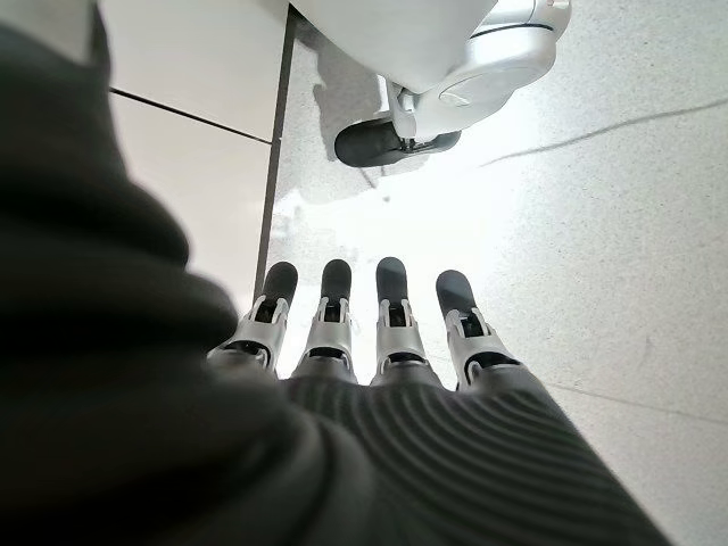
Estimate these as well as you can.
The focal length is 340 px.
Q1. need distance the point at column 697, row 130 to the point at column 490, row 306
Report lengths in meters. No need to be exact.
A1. 0.37 meters

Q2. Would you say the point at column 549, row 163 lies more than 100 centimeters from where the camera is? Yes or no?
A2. no

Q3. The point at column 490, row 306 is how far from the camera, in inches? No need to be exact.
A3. 22 inches

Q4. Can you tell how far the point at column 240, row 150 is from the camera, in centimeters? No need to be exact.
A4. 39 centimeters

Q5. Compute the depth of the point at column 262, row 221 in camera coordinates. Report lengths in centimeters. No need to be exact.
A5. 48 centimeters

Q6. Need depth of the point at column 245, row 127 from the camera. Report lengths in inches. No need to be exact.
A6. 15 inches

